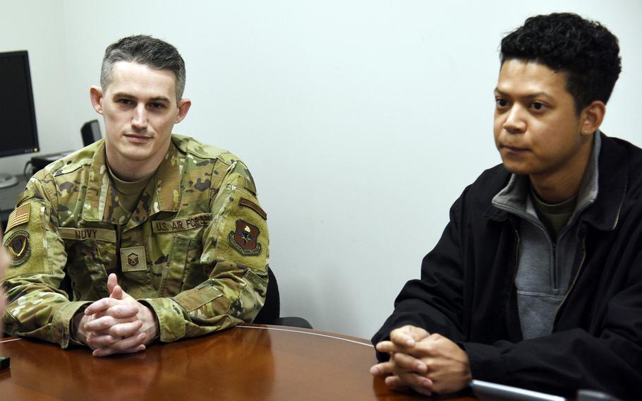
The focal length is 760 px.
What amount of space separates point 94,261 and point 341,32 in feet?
3.98

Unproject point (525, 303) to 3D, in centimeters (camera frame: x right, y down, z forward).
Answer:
(49, 25, 181)

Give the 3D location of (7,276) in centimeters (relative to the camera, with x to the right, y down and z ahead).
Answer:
(-87, 21, 212)

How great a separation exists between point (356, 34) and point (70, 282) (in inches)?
51.3

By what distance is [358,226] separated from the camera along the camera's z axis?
2.91m

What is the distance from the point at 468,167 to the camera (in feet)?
8.49

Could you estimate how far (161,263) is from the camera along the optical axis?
2285mm

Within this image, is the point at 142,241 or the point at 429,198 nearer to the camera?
the point at 142,241

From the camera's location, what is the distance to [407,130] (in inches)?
106

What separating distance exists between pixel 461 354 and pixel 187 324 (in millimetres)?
716

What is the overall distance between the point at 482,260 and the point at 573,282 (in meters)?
0.23

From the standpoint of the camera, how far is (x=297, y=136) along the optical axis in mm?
3016

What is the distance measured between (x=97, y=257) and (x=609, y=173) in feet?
4.73

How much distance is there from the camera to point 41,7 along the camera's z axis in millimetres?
3904

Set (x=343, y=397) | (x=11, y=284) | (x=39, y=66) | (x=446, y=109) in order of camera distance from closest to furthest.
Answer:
1. (x=343, y=397)
2. (x=11, y=284)
3. (x=446, y=109)
4. (x=39, y=66)

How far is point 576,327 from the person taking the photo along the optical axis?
1.69m

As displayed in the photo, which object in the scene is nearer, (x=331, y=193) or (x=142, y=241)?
(x=142, y=241)

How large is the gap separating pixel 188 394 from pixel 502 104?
940mm

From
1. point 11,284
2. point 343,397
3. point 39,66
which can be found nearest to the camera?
point 343,397

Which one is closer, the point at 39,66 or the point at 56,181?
the point at 56,181

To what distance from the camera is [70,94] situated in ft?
13.4

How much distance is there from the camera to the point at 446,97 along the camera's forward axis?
259 cm

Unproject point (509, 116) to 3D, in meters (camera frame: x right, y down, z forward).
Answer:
(0.42, -0.18, 1.68)
